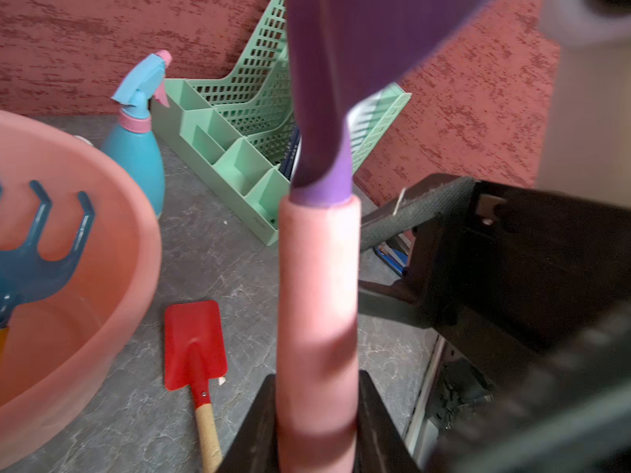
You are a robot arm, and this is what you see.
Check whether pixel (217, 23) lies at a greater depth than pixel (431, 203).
Yes
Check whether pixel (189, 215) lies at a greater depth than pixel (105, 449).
Yes
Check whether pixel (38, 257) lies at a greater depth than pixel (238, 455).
Yes
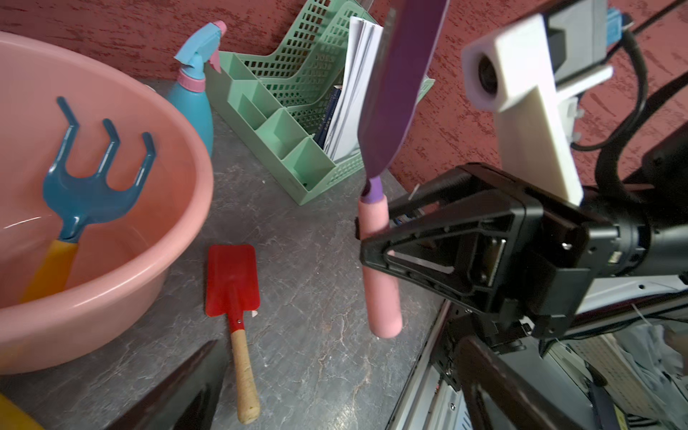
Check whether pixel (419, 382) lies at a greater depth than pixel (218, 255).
Yes
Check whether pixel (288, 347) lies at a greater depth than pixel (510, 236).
Yes
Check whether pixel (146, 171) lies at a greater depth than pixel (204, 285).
No
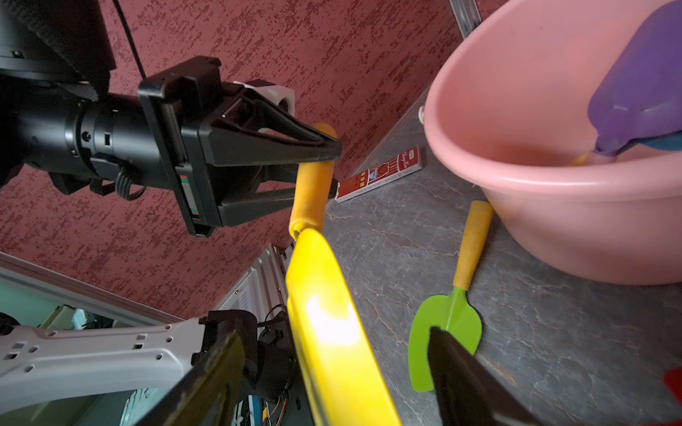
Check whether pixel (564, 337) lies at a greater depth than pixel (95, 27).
Yes
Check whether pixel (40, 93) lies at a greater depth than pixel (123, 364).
No
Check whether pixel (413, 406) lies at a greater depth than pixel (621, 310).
Yes
